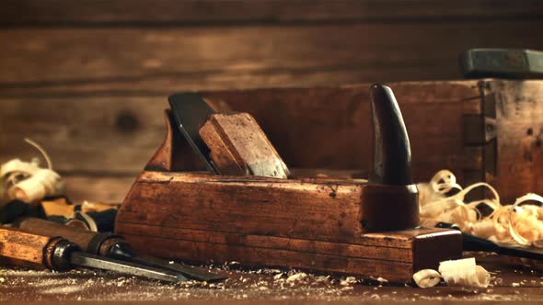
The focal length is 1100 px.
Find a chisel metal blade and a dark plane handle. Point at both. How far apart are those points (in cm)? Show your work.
Chisel metal blade: at (124, 267), depth ≈ 74.0 cm
Dark plane handle: at (389, 169), depth ≈ 72.2 cm
Offset in the image plane ≈ 18.8 cm
Depth offset = 74.0 − 72.2 = 1.8 cm
Straight-line distance = √(offset in the image plane² + depth offset²) = √(18.8² + 1.8²) = 18.9 cm
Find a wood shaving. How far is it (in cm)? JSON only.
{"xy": [464, 273], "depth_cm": 71.0}
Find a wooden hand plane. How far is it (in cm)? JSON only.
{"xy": [292, 211], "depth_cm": 75.2}
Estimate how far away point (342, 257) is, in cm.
73.0
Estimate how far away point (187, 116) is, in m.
0.838
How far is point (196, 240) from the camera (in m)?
0.796
